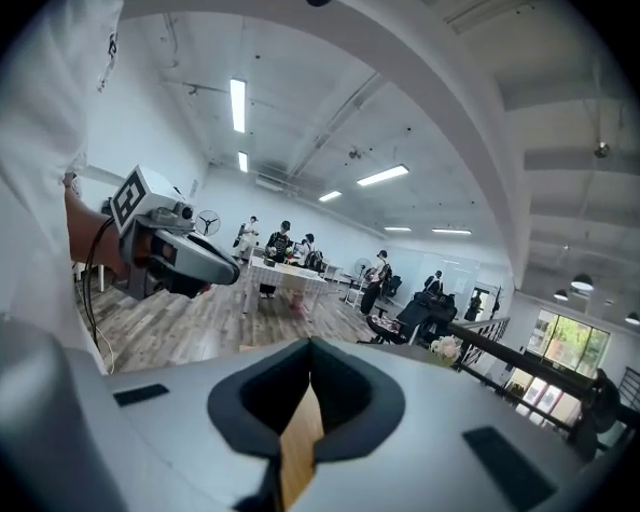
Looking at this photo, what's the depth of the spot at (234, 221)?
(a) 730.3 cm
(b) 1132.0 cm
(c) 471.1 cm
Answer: c
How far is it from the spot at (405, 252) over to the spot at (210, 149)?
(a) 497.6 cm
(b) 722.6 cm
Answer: b
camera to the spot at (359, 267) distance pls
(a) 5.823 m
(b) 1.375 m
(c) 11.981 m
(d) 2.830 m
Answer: a
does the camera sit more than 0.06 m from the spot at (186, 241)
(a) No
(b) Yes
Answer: b
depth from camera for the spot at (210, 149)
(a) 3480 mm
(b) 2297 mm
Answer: a
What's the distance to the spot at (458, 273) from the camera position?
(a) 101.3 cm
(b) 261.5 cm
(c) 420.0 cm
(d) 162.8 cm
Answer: c
